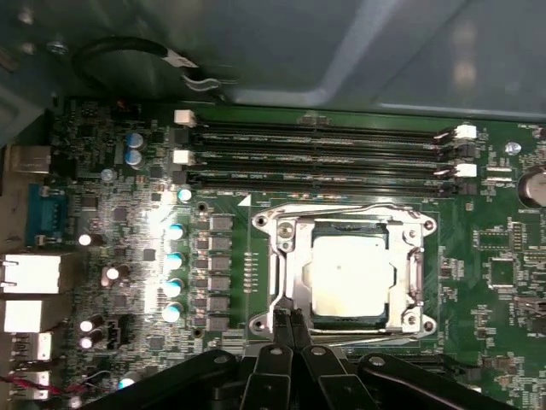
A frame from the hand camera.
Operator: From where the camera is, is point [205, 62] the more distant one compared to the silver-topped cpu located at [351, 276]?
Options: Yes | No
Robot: No
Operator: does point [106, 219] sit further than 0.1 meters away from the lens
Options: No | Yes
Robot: Yes
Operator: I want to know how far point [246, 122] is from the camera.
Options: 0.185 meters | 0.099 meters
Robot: 0.185 meters
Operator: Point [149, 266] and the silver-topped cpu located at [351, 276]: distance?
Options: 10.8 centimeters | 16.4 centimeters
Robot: 10.8 centimeters
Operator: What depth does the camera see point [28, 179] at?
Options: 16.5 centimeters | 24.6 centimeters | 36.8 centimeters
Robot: 16.5 centimeters
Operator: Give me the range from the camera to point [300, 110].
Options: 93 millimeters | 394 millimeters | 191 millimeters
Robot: 191 millimeters
